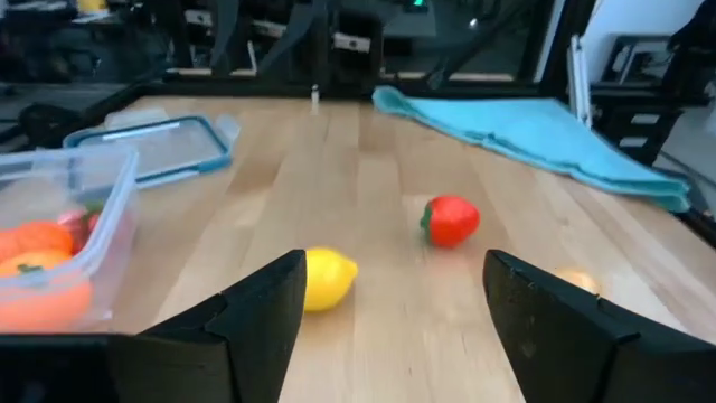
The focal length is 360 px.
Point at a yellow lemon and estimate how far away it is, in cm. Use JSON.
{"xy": [331, 269], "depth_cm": 24.6}
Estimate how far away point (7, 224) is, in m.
0.330
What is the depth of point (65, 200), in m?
0.364
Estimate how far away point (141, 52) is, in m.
3.108
